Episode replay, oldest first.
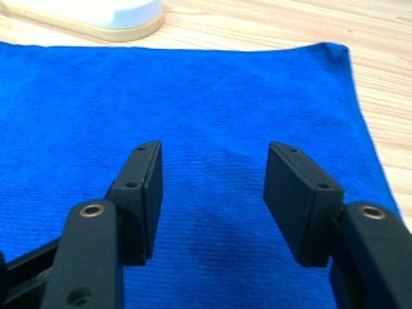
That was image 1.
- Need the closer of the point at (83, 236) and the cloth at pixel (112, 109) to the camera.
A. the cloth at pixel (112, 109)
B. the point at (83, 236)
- B
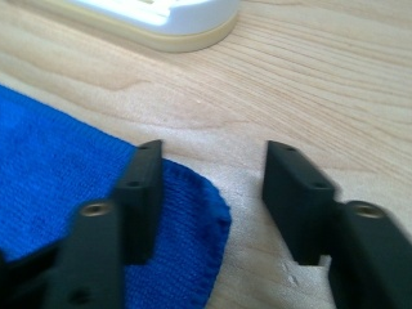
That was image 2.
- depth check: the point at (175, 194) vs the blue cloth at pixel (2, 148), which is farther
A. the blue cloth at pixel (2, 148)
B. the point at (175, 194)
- A
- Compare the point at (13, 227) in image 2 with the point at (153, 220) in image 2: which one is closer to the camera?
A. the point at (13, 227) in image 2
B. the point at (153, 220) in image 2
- B
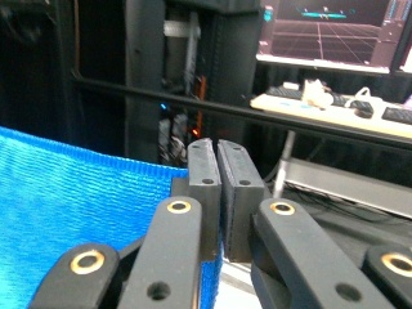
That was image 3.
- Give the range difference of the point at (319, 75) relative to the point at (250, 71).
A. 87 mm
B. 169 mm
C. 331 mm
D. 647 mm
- C
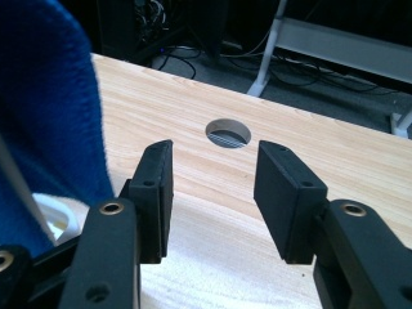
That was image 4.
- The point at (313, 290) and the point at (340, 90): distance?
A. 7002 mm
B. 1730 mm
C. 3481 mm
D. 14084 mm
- B
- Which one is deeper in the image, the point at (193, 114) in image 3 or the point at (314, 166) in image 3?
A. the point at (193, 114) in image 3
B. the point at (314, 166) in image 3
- A
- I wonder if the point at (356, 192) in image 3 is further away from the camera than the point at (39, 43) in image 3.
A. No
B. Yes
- B
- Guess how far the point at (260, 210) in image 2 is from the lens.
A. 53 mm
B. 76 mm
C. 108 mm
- C
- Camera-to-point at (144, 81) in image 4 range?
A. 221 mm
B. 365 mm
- B
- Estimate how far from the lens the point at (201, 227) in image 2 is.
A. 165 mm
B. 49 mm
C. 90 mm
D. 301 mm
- C
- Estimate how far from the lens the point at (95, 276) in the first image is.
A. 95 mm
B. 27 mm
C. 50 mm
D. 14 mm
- C
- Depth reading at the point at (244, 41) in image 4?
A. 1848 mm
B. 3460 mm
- A
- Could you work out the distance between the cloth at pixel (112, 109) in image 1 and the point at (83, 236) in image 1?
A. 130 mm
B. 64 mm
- A
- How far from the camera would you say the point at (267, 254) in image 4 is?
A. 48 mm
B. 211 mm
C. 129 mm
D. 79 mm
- B
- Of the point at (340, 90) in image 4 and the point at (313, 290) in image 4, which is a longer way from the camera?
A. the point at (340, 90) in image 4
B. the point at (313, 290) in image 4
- A
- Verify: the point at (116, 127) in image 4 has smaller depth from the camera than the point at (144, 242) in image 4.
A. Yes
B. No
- B
